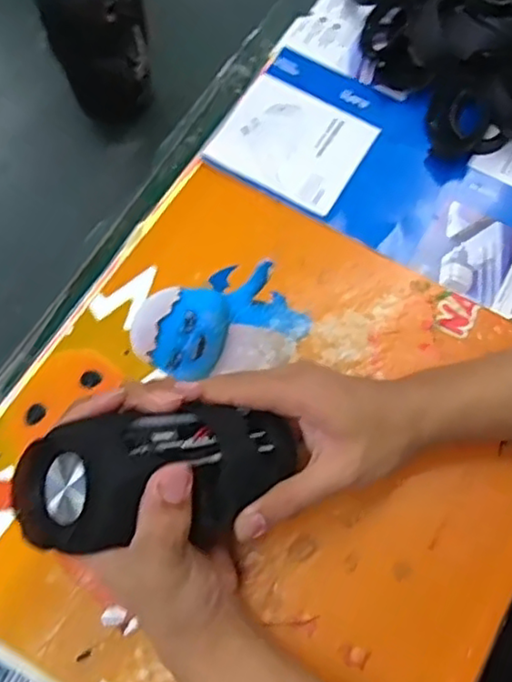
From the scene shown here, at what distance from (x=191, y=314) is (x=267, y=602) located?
21.3 centimetres

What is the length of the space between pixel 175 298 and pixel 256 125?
0.173 meters

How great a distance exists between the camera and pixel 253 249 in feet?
1.712

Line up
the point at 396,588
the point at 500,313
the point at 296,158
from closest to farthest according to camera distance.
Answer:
the point at 396,588
the point at 500,313
the point at 296,158

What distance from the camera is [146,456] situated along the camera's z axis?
332 millimetres

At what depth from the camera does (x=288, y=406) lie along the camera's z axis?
39.4 centimetres

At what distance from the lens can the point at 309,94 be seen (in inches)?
22.33

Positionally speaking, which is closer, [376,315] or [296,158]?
[376,315]

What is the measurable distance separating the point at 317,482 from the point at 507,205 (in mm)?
295

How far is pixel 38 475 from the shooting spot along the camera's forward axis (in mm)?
330

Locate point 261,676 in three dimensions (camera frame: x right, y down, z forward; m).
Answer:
(0.005, 0.186, 0.375)

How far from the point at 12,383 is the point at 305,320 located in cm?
22.1

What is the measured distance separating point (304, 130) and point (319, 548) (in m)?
0.342

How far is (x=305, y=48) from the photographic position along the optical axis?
1.916 feet

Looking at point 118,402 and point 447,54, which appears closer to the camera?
point 118,402

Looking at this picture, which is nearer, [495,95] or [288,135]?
[495,95]

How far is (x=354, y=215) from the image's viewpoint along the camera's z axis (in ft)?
1.735

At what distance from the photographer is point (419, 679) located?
419 mm

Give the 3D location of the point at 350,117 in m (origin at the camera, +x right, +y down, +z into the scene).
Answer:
(0.085, -0.197, 0.558)

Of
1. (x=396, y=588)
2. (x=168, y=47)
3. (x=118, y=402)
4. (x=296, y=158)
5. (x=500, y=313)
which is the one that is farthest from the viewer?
(x=168, y=47)

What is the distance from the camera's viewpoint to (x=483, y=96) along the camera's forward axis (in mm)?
513

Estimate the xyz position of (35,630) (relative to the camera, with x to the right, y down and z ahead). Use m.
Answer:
(-0.136, 0.182, 0.440)

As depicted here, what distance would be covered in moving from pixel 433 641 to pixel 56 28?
1.672ft
